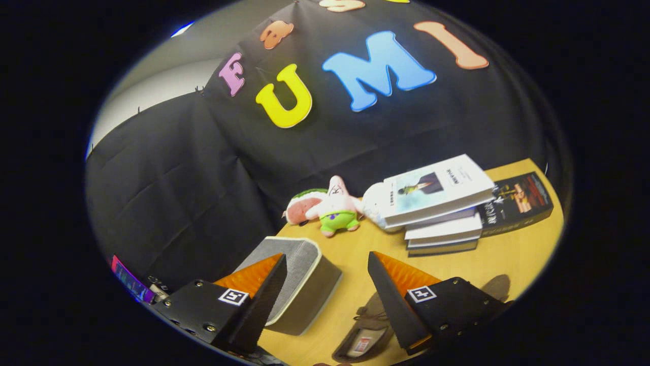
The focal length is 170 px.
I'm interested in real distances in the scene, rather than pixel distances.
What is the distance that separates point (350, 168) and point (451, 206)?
48.3 centimetres

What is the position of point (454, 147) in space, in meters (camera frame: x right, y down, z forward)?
(0.434, -0.167, 0.443)

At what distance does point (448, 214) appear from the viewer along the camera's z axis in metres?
0.269

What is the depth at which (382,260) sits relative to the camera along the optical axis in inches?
4.82

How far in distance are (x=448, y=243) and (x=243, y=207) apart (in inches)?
44.68

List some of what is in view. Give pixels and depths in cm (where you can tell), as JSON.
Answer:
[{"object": "watermelon plush", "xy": [303, 206], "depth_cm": 69.6}, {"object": "white plush", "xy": [373, 206], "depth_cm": 45.6}, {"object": "pink star plush toy", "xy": [336, 206], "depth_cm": 53.9}, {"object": "brown shoe", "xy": [366, 335]}, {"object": "wooden table", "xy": [350, 256], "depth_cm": 44.0}, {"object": "dark book", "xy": [518, 201]}]

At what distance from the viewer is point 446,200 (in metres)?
0.255

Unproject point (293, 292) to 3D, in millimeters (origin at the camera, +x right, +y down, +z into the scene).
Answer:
(-68, 222, 254)

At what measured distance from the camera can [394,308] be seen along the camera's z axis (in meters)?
0.067

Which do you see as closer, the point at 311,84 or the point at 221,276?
the point at 311,84

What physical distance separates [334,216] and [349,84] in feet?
1.802

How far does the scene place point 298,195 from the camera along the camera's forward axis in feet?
2.459

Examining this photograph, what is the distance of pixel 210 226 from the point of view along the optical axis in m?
0.832

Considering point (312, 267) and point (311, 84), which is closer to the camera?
point (312, 267)

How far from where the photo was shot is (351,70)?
0.457m

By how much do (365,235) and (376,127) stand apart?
0.429 meters

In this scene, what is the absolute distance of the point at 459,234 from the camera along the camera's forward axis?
240 millimetres

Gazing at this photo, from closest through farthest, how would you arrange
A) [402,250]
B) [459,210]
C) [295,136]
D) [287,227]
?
[459,210], [402,250], [295,136], [287,227]
